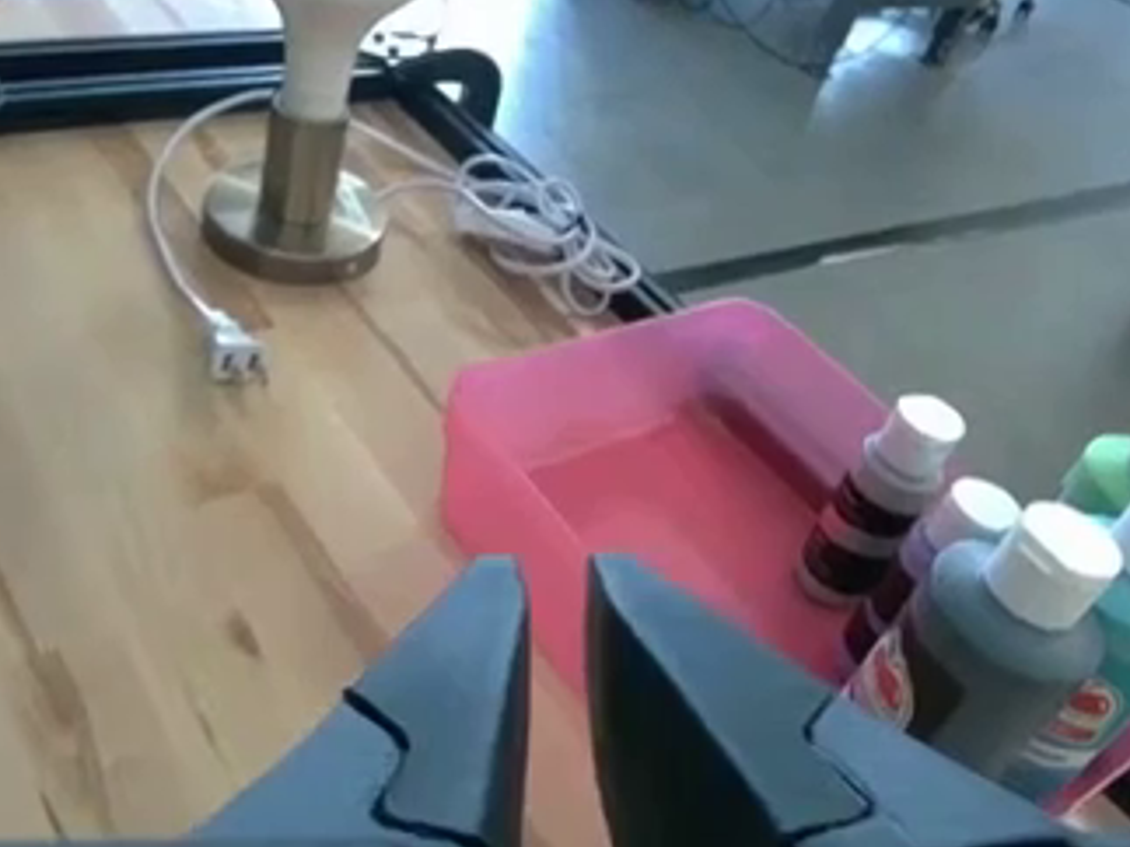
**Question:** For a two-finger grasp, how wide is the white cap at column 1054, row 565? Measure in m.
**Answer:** 0.027

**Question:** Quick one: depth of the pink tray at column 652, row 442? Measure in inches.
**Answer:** 21.7

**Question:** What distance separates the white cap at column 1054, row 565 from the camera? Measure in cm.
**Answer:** 29.3

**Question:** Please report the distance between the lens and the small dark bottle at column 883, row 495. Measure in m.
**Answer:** 0.453

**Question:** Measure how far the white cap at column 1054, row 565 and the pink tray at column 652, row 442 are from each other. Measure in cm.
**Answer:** 26.8

